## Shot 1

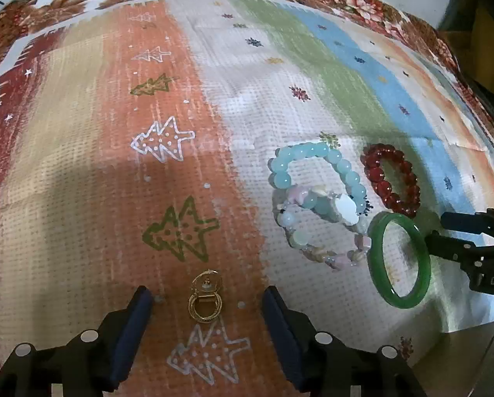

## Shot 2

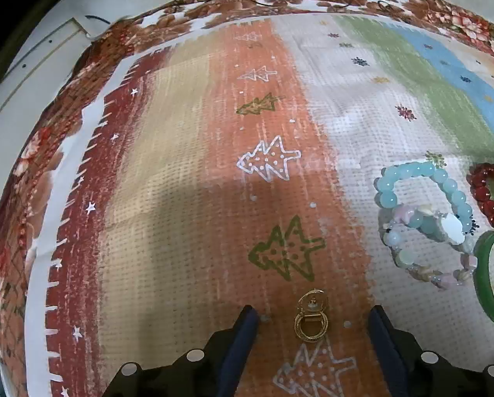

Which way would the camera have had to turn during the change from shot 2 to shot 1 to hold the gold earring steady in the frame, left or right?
left
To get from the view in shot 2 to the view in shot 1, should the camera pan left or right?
right
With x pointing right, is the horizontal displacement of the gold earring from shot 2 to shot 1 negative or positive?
negative
